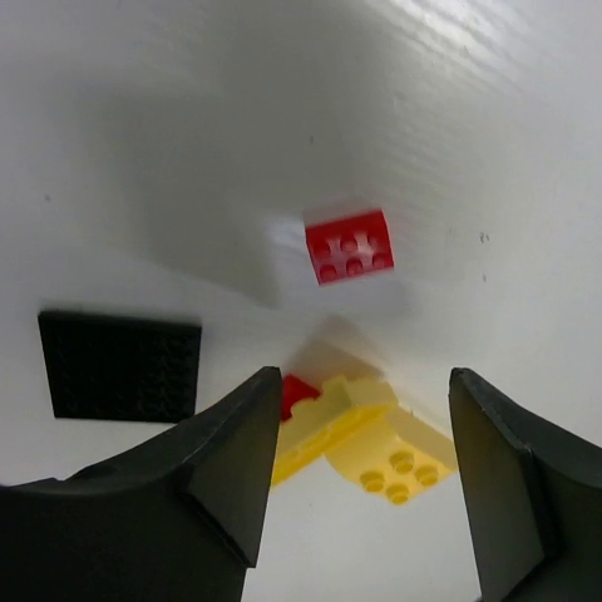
the single red brick distance to camera (metres): 0.143
the flat black plate real width (metres): 0.048
the flat black plate z-depth (metres): 0.164
the flat black plate @ (121, 365) to the single red brick @ (350, 246) straight line (metres): 0.089
the single red brick real width (metres): 0.023
